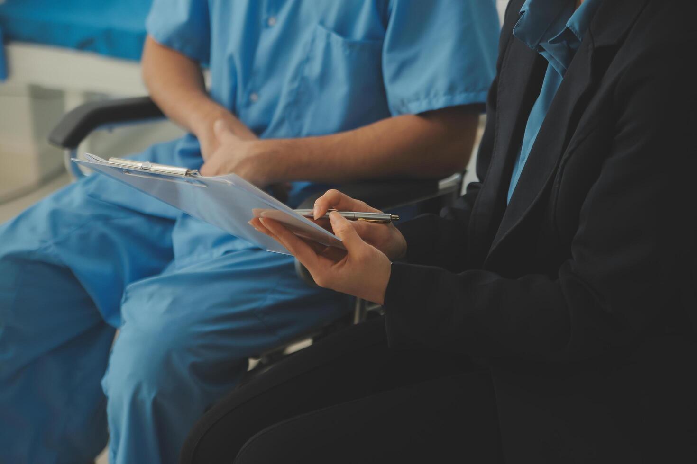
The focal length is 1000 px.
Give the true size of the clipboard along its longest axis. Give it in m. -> Roughly 0.35 meters.
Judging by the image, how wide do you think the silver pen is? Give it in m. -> Approximately 0.01 meters.
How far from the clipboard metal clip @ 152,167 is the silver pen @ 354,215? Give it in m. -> 0.25 meters or so.
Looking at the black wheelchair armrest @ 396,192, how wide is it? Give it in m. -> Around 0.04 meters across.
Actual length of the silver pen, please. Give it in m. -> 0.13 meters end to end.
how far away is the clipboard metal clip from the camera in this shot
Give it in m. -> I'd estimate 1.18 meters.
